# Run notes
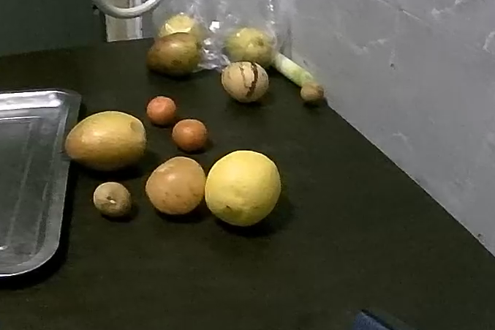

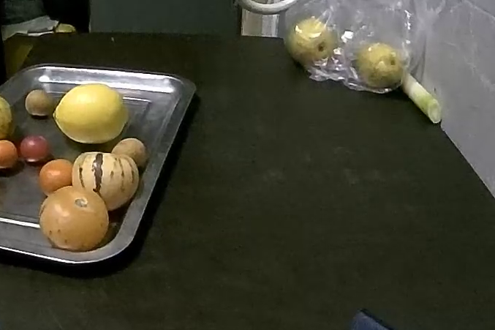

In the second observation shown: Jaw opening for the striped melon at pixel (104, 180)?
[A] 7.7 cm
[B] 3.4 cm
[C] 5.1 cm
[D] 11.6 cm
B
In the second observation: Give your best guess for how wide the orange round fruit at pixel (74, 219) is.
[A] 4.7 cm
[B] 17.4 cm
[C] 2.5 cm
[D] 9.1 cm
A
